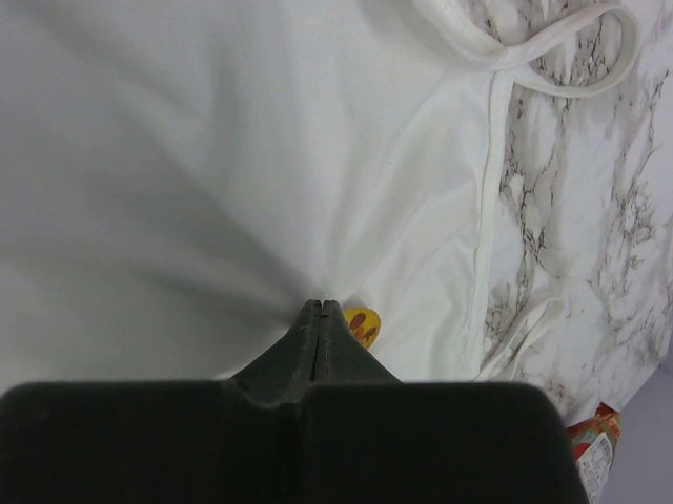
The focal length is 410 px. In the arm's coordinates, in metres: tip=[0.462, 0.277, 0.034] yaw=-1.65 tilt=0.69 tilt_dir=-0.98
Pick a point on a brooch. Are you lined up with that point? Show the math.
Brooch: at (363, 324)
Spot straight below the gripper: (307, 295)
Offset right in the image ≈ 0.020 m
Offset up in the image ≈ -0.016 m
Image right, in the arm's axes = (cos(yaw), sin(yaw)) = (cos(-1.65), sin(-1.65)) = (-0.079, -0.997)
Image up, in the arm's axes = (-sin(yaw), cos(yaw)) = (0.997, -0.079)
Move = offset right * image right + offset up * image up = 0.020 * (-0.079, -0.997) + (-0.016) * (0.997, -0.079) = (-0.018, -0.019) m
Goal = tip + move = (0.462, 0.277) + (-0.018, -0.019) = (0.444, 0.258) m
Distance to move = sqrt((-0.018)^2 + (-0.019)^2) = 0.026 m
Lined up (within 0.02 m)? 0.026 >= 0.02, so no
